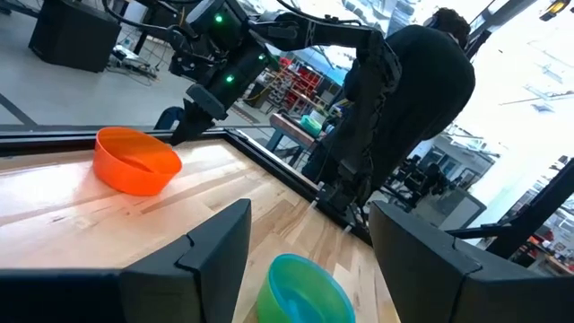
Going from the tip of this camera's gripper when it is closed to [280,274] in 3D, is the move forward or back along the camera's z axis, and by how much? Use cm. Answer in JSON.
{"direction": "forward", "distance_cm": 26.7}

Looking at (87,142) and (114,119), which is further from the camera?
(114,119)

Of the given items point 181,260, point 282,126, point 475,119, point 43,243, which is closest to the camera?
point 181,260

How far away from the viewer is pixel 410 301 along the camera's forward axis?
78 mm

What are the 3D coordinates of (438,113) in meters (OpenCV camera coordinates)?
(0.313, -0.106, 0.605)

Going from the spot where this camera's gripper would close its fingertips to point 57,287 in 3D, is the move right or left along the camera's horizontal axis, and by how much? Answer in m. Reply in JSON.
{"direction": "left", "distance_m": 0.038}

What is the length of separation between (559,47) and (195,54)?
4.949m

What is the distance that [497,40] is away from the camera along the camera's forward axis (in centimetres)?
383.2

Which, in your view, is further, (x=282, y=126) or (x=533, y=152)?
(x=533, y=152)

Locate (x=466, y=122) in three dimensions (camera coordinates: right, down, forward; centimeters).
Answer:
(272.5, -63.4, 441.2)

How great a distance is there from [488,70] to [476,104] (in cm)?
49.4

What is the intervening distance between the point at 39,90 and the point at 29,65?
46.2cm

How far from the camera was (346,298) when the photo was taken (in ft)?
1.259

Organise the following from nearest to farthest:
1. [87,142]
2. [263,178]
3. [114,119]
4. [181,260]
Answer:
[181,260], [87,142], [263,178], [114,119]

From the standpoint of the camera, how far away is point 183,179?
51.0 cm

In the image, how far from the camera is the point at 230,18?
1.336ft

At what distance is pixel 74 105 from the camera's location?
242.0 centimetres

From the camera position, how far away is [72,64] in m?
2.988

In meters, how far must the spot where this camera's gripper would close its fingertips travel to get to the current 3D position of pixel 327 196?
0.718

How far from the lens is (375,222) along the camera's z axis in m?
0.099

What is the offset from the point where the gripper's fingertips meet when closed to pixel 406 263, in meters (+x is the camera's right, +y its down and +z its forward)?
(0.022, 0.008, -0.031)

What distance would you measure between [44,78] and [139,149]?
287.0 centimetres

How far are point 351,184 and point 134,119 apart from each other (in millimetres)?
2732

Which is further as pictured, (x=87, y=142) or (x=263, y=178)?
(x=263, y=178)

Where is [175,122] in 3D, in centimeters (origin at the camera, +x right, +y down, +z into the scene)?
(-27.2, -9.9, 69.5)

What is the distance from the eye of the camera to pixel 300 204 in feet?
2.432

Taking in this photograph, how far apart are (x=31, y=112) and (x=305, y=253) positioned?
2.381 metres
